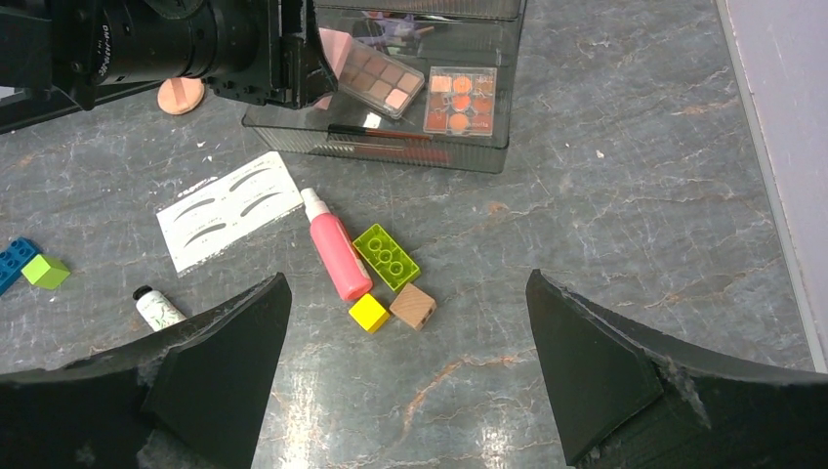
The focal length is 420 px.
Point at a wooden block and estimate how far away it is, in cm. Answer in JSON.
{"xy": [412, 308], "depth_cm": 37.3}
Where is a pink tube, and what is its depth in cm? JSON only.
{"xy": [343, 264], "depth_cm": 39.3}
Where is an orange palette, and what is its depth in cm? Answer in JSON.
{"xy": [461, 85], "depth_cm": 40.7}
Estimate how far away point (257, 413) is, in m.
0.12
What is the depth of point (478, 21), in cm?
39.5
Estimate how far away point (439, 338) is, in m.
0.39
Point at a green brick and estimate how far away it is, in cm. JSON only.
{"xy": [378, 248], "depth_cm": 40.6}
